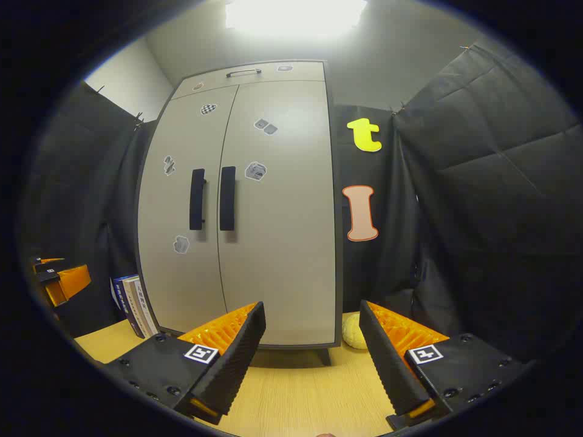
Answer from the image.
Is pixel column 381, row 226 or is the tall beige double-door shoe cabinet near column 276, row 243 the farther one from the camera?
pixel column 381, row 226

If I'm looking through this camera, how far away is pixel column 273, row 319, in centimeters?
37.8cm

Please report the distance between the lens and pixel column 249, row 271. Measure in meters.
0.386m

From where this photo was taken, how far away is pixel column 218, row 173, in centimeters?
40.3cm

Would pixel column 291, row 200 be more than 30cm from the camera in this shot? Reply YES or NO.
YES

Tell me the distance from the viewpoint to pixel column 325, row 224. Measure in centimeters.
38.8cm

